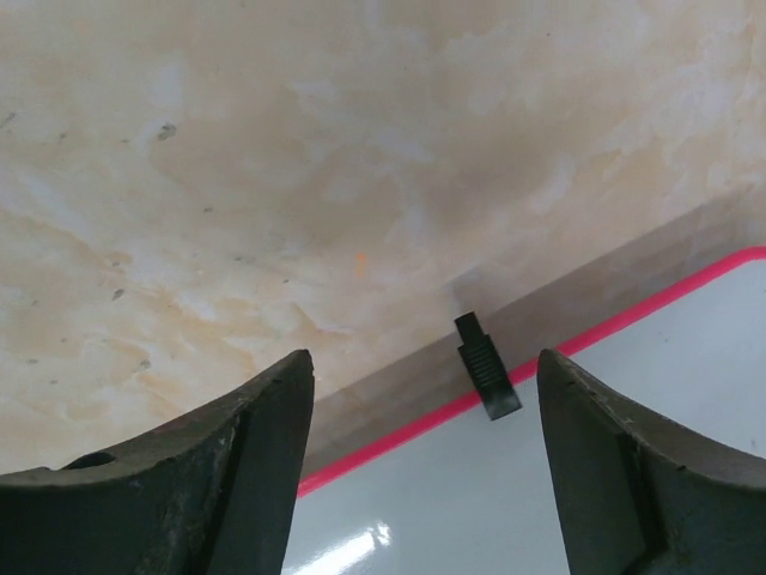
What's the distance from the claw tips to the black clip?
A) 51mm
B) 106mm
A)

